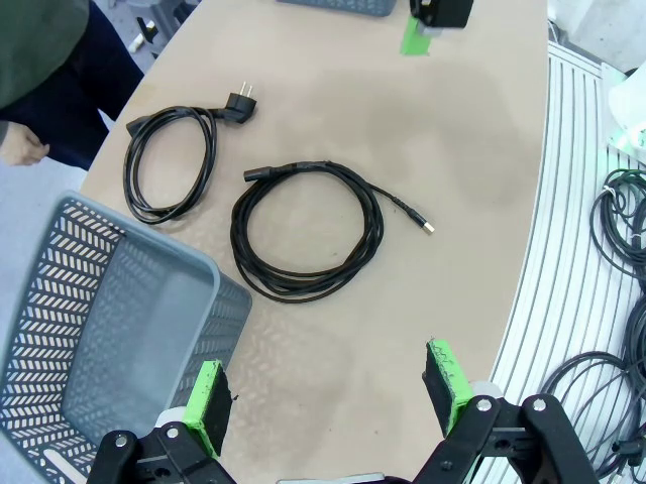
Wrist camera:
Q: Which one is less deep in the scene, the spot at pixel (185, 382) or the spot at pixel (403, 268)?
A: The spot at pixel (185, 382).
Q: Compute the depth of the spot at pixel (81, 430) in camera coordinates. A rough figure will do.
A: About 371 millimetres.
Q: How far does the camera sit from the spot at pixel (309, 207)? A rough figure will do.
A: About 415 millimetres.
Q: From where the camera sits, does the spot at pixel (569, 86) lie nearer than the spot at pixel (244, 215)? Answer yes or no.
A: No.
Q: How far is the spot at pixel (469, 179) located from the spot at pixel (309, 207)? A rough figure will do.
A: About 193 millimetres.
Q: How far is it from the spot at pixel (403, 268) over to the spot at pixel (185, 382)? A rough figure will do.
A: About 248 millimetres.
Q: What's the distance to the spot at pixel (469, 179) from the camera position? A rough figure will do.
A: About 406 millimetres.
